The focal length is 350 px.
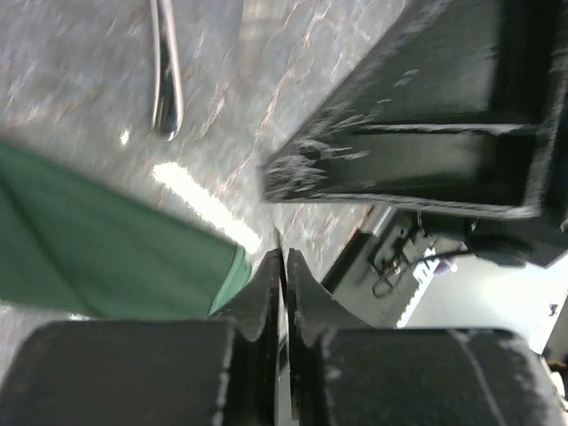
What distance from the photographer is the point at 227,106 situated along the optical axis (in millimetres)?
258

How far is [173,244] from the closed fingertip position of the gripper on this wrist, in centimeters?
10.8

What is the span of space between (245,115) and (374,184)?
18.2 cm

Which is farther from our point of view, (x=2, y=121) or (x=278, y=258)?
(x=2, y=121)

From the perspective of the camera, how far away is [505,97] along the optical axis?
95 mm

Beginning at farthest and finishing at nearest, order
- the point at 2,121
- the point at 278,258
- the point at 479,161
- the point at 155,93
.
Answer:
the point at 155,93, the point at 2,121, the point at 278,258, the point at 479,161

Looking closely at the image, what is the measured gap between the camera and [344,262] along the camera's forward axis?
0.353 metres

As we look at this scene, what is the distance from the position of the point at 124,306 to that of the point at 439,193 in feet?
0.652

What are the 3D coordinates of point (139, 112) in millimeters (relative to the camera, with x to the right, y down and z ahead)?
(-97, -66, 225)

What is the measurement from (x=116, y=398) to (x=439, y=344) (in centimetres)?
3.0

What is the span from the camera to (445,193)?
0.342 feet

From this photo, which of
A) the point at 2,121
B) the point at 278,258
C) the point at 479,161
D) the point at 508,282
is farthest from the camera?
the point at 508,282

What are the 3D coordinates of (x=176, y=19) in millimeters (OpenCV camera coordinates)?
(-75, -129, 229)

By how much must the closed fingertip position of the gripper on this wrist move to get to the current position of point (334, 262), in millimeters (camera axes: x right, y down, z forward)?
(46, 28, 193)

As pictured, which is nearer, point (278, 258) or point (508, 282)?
point (278, 258)

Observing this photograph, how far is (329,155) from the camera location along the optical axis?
108mm

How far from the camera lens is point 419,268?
0.422 meters

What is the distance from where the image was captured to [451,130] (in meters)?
0.099

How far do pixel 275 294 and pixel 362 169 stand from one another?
0.046m

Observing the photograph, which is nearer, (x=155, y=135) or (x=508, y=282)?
(x=155, y=135)

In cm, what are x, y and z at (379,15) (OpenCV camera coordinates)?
(8.7, -19.0, 33.0)

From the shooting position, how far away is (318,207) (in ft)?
1.051

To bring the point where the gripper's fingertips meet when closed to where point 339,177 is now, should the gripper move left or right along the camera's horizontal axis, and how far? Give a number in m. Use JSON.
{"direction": "right", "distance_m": 0.018}

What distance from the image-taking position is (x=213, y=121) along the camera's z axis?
9.97 inches

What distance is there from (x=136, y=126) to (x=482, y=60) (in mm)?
201

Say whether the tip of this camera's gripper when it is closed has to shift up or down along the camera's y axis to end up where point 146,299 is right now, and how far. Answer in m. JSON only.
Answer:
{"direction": "down", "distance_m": 0.037}
